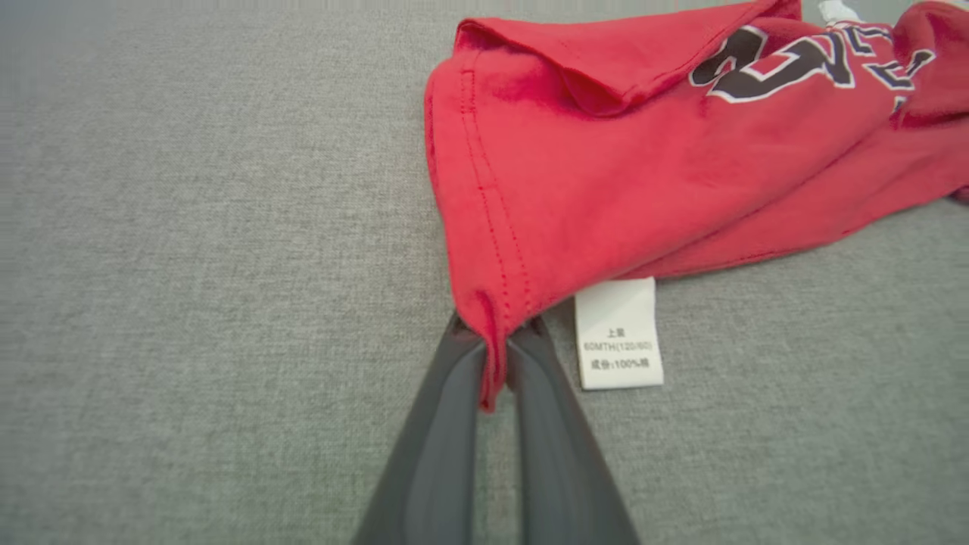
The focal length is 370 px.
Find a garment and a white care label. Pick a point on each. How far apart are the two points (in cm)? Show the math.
Garment: at (605, 166), depth ~ 13.8 cm
White care label: at (618, 333), depth ~ 11.1 cm
Gap across the image ~ 5.7 cm
Depth gap = 13.8 - 11.1 = 2.7 cm
Straight-line distance = sqrt(gap across the image**2 + depth gap**2) = sqrt(5.7**2 + 2.7**2) = 6.3 cm
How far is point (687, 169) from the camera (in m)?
0.142
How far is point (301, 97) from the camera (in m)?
0.171
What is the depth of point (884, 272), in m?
0.135
